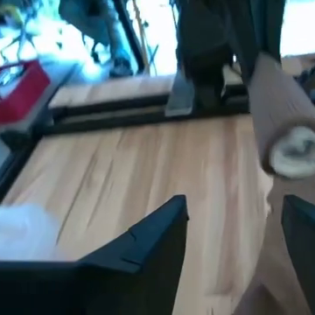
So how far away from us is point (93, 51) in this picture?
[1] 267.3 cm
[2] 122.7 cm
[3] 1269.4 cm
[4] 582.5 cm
1
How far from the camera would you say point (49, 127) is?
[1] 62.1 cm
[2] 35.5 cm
1
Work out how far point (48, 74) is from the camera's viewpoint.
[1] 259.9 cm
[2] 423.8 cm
1
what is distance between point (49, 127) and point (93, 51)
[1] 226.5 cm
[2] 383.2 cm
1
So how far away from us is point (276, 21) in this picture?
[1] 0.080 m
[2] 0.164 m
2
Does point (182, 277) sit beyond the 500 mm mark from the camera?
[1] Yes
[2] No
2
